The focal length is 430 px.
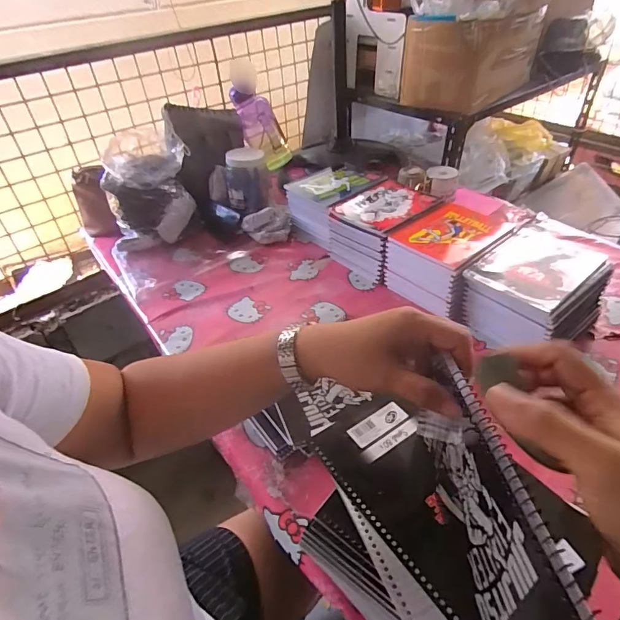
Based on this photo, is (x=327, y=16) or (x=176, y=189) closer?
(x=176, y=189)

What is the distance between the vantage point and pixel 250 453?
0.613 meters

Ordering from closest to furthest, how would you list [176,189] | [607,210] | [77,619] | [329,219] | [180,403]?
[77,619], [180,403], [329,219], [176,189], [607,210]

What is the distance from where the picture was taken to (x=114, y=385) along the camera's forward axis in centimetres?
39.9

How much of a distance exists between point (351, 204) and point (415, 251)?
0.224m

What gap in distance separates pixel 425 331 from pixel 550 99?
1863mm

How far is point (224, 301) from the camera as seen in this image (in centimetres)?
86.7

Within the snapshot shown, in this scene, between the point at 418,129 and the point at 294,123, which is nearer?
the point at 294,123

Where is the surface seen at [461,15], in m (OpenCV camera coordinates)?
(0.366, -0.710, 1.027)

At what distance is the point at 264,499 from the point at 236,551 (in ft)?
0.251

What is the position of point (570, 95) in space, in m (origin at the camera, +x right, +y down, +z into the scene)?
(1.011, -0.833, 1.655)

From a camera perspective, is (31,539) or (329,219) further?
(329,219)

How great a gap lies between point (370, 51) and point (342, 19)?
117 millimetres

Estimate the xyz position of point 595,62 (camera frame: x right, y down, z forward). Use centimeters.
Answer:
(94.0, -81.5, 140.3)

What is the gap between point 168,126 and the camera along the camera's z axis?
1020 mm

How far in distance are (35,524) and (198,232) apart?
3.061 feet

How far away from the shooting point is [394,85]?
1.268 meters

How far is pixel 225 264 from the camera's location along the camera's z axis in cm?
95.6

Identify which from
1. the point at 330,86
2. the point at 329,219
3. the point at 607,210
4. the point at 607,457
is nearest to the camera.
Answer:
the point at 607,457

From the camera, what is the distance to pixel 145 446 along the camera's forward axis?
1.316 ft

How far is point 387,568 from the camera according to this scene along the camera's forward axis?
1.107ft

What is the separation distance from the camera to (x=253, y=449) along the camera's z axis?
618mm

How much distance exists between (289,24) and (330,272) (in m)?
0.812
